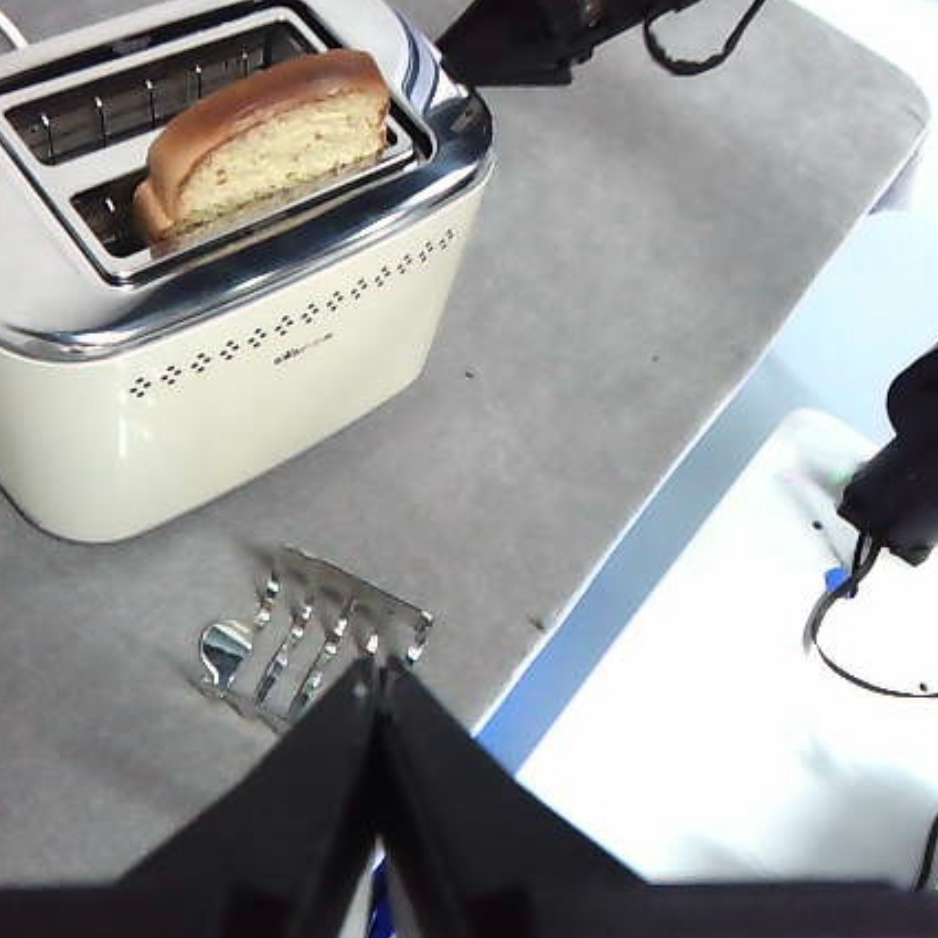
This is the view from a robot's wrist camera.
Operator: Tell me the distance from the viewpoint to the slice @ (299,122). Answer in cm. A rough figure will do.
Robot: It's about 38 centimetres away.
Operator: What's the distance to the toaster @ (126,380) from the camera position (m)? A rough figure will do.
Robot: I'd say 0.38 metres.
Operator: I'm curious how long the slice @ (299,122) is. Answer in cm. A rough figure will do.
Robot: I'd put the slice @ (299,122) at 10 centimetres.
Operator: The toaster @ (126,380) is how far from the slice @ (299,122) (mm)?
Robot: The distance is about 117 millimetres.
